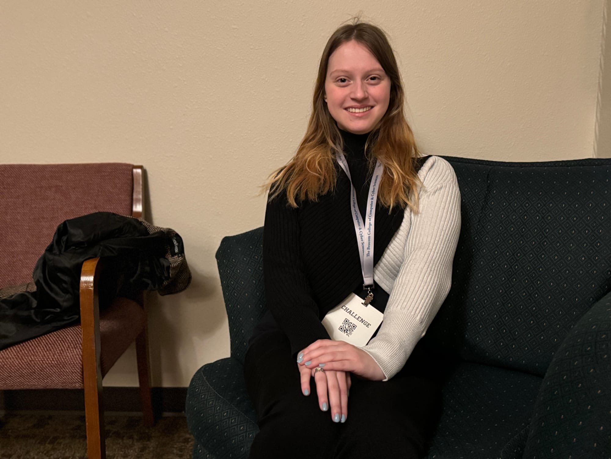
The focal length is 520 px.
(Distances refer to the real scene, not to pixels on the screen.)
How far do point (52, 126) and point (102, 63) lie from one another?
1.04 feet

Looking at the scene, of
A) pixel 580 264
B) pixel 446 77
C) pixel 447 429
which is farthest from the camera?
pixel 446 77

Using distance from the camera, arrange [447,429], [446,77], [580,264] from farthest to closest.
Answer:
[446,77], [580,264], [447,429]

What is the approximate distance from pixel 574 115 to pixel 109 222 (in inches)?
64.3

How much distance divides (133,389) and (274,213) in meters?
1.20

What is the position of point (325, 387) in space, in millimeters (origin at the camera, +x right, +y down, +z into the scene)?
(40, 312, 1030)

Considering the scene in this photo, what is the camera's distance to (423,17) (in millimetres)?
1843

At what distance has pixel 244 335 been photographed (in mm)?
1407

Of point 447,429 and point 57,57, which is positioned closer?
point 447,429

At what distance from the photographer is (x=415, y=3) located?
6.02 feet

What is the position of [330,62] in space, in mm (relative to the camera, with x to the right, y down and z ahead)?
(69, -456, 1427)

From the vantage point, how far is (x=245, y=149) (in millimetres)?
1979

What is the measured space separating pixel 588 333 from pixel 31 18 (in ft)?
6.76

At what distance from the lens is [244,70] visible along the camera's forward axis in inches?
75.5

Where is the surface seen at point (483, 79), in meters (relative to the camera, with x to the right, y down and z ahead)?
(0.64, -0.54, 1.87)

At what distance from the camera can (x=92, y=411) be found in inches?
58.0

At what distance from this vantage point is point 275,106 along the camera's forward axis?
1.94 metres

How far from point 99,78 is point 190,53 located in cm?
36

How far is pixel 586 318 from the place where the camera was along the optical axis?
939 mm

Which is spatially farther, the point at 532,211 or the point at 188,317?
the point at 188,317

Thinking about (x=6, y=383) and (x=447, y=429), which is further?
(x=6, y=383)

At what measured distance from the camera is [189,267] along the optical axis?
2066 millimetres

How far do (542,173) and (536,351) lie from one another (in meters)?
0.49
